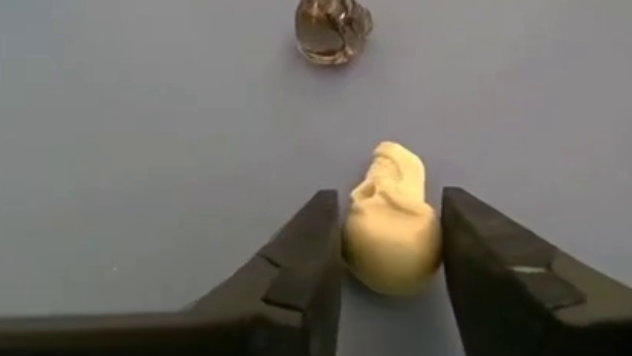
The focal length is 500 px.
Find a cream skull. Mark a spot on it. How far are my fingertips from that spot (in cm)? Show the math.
Where the fingertips would meet: at (388, 222), depth ≈ 10.9 cm
Cream skull: at (393, 234), depth ≈ 9.9 cm
Ahead = object depth − fingertip depth = 9.9 − 10.9 = -1.0 cm
Right of the fingertips ≈ 0.0 cm
Down from the fingertips ≈ 0.1 cm
Straight-line distance = √(ahead² + right² + down²) = √((-1.0)² + 0.0² + 0.1²) = 1.0 cm
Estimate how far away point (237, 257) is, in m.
0.110
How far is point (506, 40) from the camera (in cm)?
15.0
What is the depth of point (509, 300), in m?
0.072
